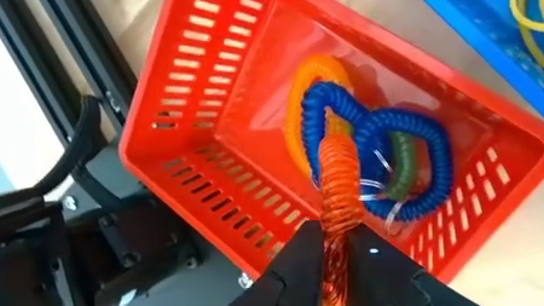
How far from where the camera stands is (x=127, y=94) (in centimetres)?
25.1

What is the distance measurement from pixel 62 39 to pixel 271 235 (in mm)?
191

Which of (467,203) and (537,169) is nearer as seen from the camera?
(537,169)

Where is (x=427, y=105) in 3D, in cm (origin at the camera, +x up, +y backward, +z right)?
(2.1, -17.6, 7.1)

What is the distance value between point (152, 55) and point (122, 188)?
10.4 cm

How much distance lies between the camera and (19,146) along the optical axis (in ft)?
1.128

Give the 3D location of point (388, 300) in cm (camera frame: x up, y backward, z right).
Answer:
(-2.5, -6.3, 2.0)

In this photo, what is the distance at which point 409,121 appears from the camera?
0.164 meters

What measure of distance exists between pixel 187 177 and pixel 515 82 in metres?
0.152

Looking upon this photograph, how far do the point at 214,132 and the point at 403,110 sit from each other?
0.113 meters

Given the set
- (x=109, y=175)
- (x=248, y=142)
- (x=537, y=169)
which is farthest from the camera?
(x=109, y=175)

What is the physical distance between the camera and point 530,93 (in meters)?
0.108

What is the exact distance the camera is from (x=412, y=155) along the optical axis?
0.570ft

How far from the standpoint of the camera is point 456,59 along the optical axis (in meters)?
0.167

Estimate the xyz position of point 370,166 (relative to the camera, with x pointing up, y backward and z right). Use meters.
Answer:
(-0.006, -0.172, 0.044)

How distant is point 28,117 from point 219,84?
0.665 ft

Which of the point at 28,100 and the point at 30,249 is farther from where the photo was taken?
the point at 28,100

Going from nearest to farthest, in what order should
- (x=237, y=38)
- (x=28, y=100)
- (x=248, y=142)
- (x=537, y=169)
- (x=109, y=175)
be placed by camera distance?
(x=537, y=169), (x=237, y=38), (x=248, y=142), (x=109, y=175), (x=28, y=100)

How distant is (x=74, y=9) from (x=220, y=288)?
19.8 centimetres

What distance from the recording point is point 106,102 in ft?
0.836

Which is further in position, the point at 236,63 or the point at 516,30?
the point at 236,63

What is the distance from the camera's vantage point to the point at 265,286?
0.220 ft

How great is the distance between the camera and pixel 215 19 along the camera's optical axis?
188 mm
